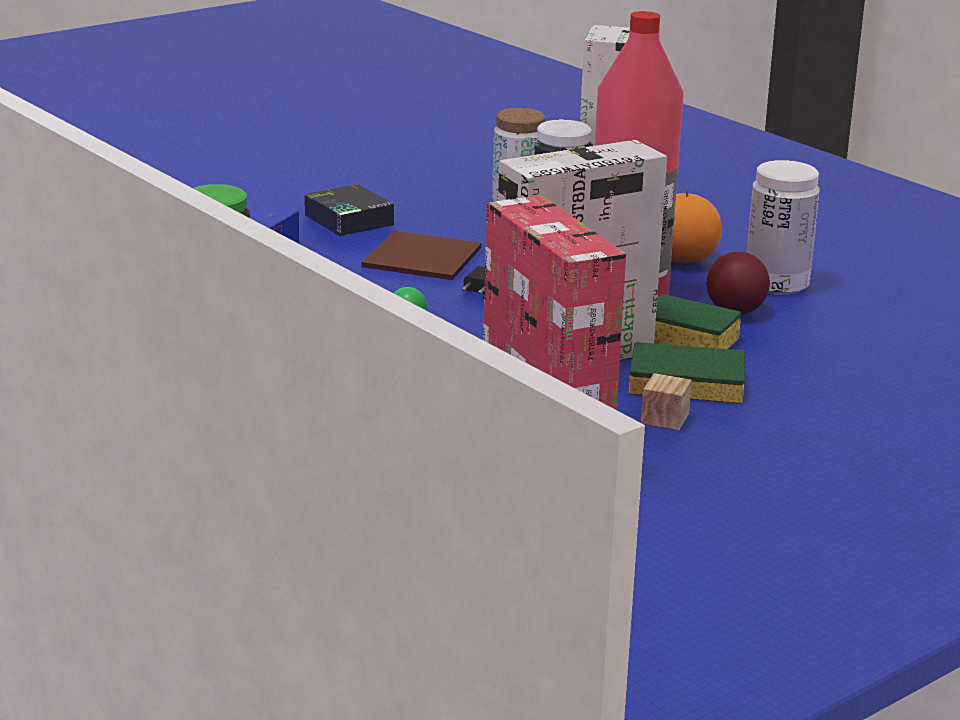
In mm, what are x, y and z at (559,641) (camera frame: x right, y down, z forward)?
(49, 174, 1142)

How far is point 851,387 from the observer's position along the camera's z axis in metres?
1.80

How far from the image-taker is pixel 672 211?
192.6 centimetres

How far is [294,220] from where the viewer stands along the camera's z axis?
2098 millimetres

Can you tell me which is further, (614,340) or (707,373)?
(707,373)

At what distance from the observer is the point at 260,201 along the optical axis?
7.353 feet

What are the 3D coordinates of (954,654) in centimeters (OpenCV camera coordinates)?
(36.0, 22.4, 140.3)

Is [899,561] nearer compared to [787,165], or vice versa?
[899,561]

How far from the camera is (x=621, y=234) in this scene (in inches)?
70.25

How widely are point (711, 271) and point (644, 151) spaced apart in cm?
20.8

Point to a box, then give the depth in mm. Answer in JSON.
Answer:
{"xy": [349, 209], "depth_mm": 2144}

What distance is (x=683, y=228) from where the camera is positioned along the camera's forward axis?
2.04 meters

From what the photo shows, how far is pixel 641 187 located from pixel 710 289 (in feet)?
0.69

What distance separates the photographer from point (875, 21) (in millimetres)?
4714

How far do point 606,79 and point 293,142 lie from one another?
686mm

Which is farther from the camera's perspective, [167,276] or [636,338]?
[636,338]

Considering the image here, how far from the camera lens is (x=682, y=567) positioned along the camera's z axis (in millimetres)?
1485

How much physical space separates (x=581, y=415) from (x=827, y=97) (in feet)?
11.71

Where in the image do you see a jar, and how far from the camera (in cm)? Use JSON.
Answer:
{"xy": [784, 223], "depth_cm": 197.2}
